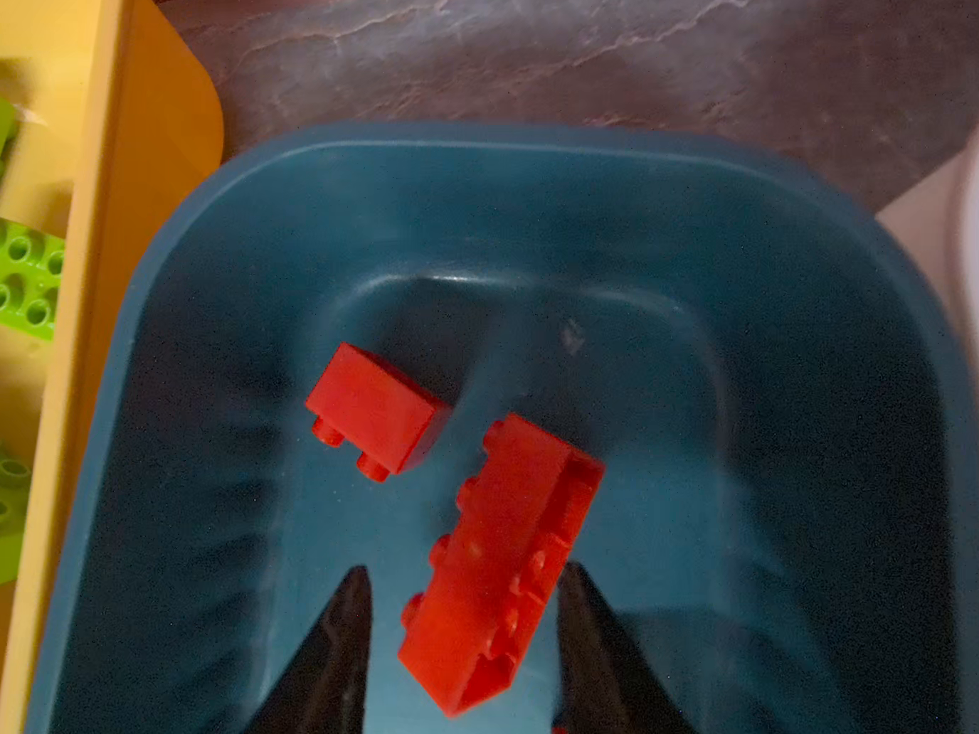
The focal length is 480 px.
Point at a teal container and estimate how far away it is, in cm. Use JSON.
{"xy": [643, 289], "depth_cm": 14.5}
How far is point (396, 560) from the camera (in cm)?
14.8
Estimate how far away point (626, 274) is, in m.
0.142
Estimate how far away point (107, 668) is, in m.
0.102
